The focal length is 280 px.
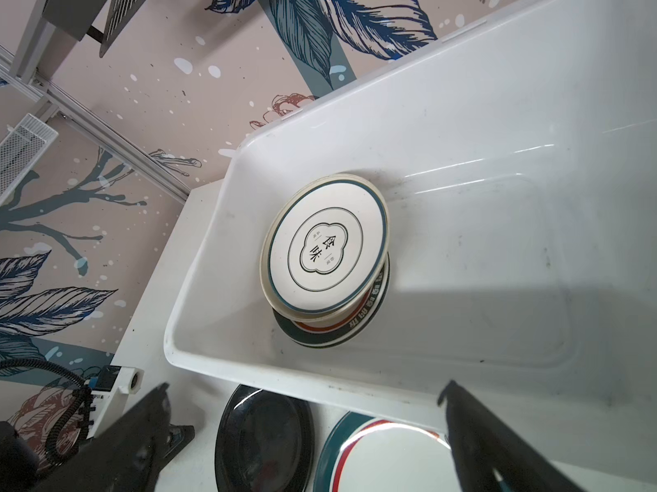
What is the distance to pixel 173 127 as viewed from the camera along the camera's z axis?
0.636 meters

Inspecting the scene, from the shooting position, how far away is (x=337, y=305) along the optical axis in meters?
0.316

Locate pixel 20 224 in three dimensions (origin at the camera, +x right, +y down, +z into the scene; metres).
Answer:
(-0.664, -0.044, 0.544)

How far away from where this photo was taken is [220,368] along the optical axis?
0.762ft

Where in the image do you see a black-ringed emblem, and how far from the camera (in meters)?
(324, 251), 0.374 meters

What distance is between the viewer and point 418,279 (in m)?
0.334

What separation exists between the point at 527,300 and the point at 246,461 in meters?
0.353

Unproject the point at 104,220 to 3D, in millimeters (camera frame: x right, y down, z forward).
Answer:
(-583, -61, 675)

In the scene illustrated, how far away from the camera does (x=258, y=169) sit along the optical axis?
1.384 ft

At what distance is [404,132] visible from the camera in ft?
1.152

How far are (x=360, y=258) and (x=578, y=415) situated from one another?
0.218 m

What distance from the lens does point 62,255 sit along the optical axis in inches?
23.68

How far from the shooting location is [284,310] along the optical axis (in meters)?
0.348

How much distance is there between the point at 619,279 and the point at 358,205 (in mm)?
247

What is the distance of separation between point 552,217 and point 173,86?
0.663 meters

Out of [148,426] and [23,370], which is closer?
[148,426]

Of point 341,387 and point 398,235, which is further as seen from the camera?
point 398,235

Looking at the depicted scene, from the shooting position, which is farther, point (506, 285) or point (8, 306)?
point (8, 306)
